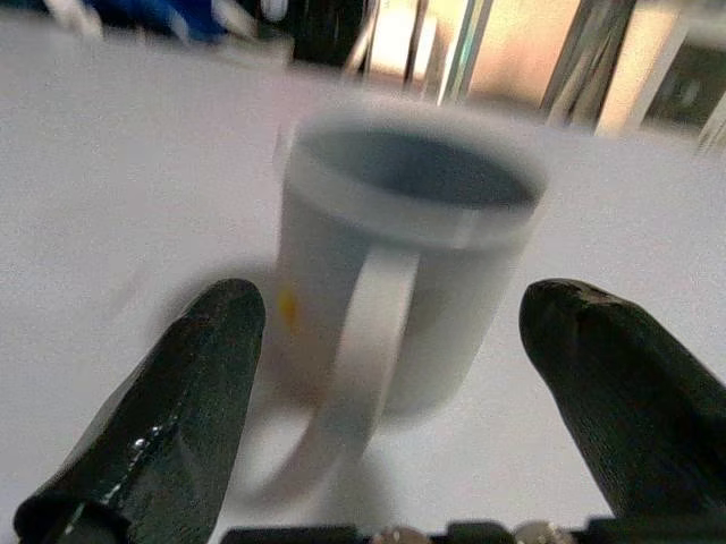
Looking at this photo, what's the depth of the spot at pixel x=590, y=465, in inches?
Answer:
3.2 inches from the camera.
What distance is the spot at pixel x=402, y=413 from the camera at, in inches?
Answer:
Its depth is about 5.8 inches.
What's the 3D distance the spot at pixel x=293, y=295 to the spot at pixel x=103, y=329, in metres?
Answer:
0.068 metres or so.
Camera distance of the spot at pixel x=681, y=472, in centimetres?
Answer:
It's roughly 6.3 centimetres from the lens.
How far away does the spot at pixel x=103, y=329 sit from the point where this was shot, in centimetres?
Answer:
About 15.5 centimetres from the camera.
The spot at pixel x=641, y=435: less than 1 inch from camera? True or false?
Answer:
False
